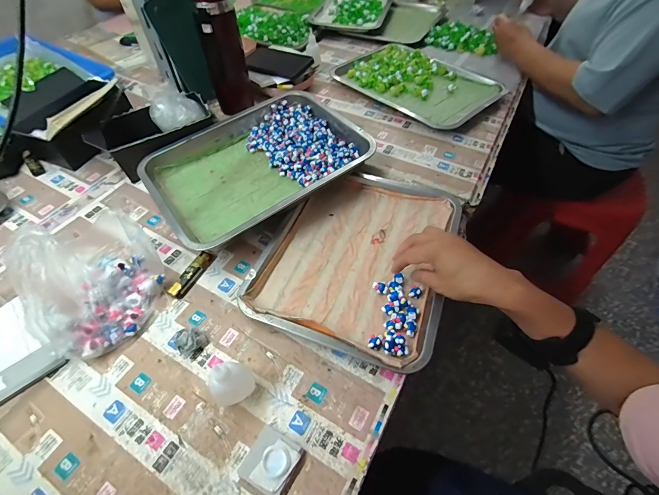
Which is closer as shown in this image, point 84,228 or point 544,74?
point 84,228

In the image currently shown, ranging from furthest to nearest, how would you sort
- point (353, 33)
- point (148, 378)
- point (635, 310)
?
point (635, 310) → point (353, 33) → point (148, 378)

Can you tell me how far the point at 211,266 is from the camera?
486 millimetres

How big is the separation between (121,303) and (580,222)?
1158mm

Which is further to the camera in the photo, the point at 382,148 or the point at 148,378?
the point at 382,148

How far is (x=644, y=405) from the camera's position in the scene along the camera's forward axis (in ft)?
0.97

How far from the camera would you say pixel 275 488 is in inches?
12.38

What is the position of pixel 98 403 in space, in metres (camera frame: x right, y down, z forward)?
(-0.264, 0.178, 0.372)

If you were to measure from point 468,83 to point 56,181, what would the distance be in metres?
0.84

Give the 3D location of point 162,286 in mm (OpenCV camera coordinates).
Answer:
(-234, 55, 456)

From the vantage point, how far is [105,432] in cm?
35.4

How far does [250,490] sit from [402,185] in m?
0.46

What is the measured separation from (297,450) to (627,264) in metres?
1.36

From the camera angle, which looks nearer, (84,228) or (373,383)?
(373,383)

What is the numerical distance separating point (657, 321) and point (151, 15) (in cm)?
157.0

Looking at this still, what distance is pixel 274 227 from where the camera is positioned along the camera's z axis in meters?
0.52

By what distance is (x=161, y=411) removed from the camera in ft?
1.20

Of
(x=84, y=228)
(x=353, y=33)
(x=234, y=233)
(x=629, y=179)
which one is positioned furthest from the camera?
(x=353, y=33)

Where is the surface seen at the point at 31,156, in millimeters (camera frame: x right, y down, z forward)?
(-573, -175, 630)

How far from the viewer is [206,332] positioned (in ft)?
1.38

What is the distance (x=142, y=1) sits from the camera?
0.51 metres

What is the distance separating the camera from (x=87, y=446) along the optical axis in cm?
34.9

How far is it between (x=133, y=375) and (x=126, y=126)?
0.44 metres
